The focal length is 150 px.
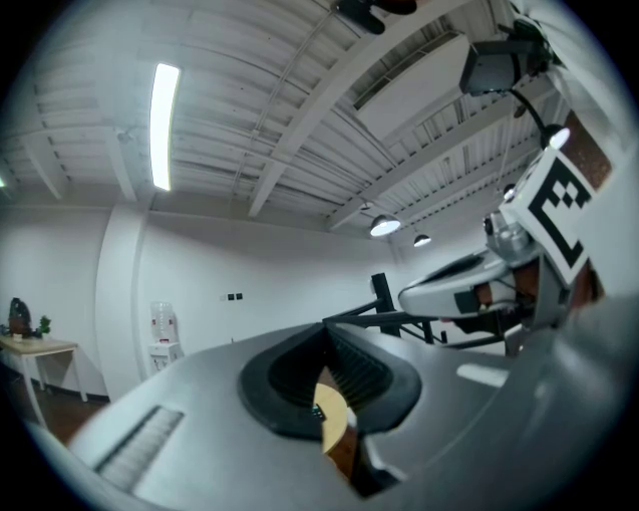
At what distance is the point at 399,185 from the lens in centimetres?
217.9

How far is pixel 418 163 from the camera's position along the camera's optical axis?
5.914ft

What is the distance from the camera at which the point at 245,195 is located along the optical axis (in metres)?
2.177

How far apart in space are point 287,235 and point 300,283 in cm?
91.0

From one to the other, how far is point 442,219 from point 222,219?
6047 millimetres

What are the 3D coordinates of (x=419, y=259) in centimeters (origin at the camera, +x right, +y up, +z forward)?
(359.2, -15.6, 484.4)

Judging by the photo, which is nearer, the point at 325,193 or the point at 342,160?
the point at 342,160

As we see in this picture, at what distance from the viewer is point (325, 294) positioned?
9.338 feet

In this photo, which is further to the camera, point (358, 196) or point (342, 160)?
point (358, 196)

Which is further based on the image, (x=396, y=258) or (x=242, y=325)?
(x=396, y=258)

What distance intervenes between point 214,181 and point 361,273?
3600 mm

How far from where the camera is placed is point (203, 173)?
152.8cm

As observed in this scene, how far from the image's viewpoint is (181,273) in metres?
1.517

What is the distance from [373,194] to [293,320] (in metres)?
2.541

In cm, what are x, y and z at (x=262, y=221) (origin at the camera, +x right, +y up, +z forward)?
(-97.8, 58.3, 245.2)

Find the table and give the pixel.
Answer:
(339, 426)

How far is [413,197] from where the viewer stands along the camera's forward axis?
318.8 cm

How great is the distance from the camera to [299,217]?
301.6cm
